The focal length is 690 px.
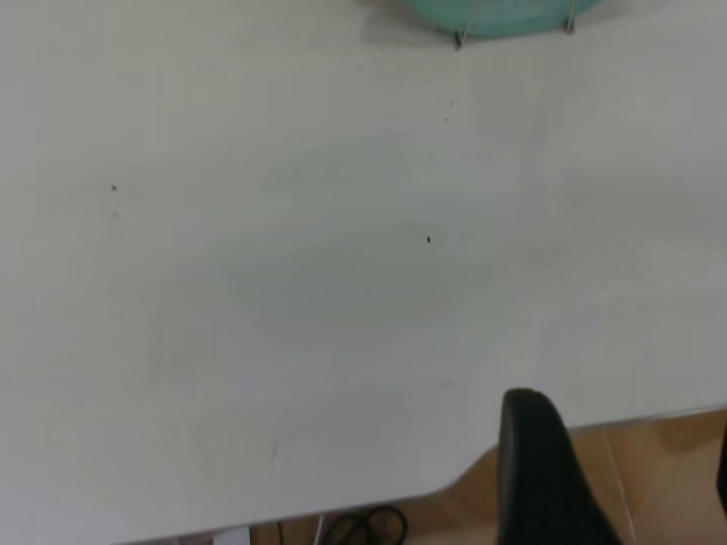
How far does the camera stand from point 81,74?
1.687 feet

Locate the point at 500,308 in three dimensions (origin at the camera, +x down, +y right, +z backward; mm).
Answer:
(17, 82, -441)

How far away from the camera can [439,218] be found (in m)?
0.465

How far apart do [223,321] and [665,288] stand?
0.920ft

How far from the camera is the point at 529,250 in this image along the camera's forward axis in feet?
1.494

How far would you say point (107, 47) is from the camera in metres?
0.523

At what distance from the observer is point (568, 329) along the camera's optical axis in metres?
0.435

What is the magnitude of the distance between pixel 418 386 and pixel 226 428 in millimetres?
118

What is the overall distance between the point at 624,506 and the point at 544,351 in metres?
0.900

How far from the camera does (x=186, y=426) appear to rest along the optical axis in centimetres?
42.0

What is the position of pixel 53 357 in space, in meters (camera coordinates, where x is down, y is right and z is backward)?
(0.048, -0.198, -0.438)

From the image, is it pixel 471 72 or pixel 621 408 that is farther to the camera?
pixel 471 72

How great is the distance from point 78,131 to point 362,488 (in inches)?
12.49

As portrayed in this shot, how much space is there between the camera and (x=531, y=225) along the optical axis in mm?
462

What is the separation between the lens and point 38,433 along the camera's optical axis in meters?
0.421

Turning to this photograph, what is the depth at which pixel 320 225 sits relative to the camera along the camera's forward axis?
0.466m

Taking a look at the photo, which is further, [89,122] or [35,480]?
[89,122]

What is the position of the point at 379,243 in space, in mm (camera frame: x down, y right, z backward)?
(-25, 6, -460)

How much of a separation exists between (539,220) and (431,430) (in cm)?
15.7

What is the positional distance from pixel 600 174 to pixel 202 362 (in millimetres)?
290
